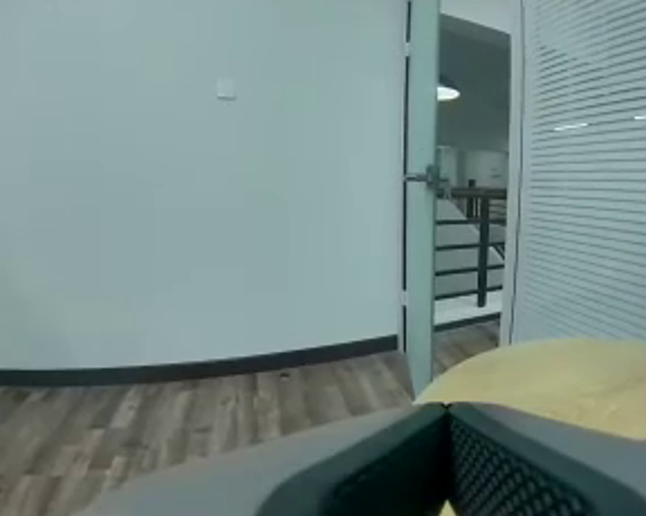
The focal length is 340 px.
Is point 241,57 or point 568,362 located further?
point 241,57

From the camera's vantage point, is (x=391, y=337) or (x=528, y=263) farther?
(x=391, y=337)

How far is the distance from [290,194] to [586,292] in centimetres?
136.5

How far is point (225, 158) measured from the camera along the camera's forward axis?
1.608 meters

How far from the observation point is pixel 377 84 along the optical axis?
5.329ft

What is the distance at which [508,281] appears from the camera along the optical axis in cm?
95.1

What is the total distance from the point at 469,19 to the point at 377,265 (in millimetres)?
1669

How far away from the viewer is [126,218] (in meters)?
1.590

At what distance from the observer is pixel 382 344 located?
1.977 m

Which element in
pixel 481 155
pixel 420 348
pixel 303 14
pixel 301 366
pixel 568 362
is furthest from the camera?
pixel 481 155

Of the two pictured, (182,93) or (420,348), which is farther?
(182,93)

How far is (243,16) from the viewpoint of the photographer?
146.0 cm

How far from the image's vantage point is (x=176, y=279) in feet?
5.546

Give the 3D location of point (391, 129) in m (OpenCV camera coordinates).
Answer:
(0.338, -0.684, 1.689)

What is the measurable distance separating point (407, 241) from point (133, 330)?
58.46 inches

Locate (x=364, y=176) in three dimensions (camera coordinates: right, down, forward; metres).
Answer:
(0.204, -0.425, 1.728)

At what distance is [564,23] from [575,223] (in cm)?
55.4

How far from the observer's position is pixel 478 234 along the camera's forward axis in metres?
2.293

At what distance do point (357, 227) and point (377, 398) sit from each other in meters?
0.865

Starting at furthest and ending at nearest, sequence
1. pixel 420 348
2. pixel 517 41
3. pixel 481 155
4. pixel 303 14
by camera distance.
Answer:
pixel 481 155 → pixel 303 14 → pixel 420 348 → pixel 517 41

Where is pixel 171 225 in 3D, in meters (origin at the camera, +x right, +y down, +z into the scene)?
(-0.720, -0.143, 1.634)

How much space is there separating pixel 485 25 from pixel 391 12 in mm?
722

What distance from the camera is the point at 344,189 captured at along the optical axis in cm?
173.1
